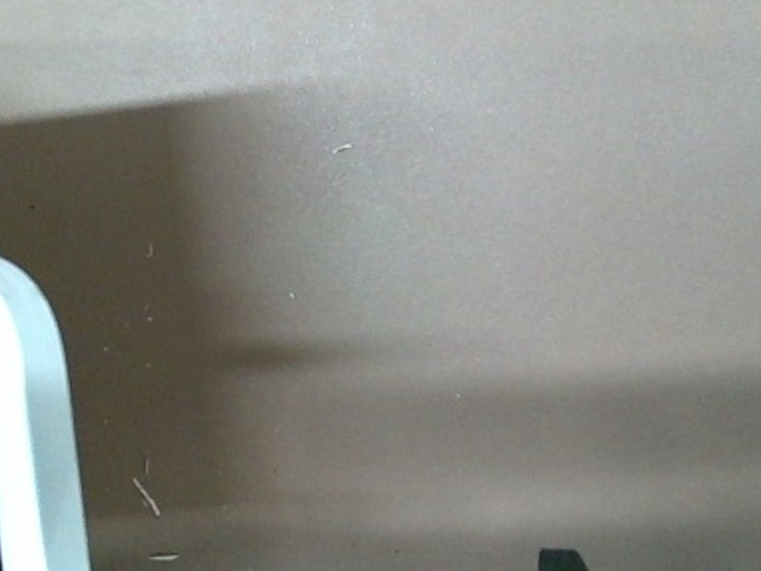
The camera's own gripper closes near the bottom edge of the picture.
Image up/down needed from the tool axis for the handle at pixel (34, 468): up
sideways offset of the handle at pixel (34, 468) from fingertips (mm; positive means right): -39
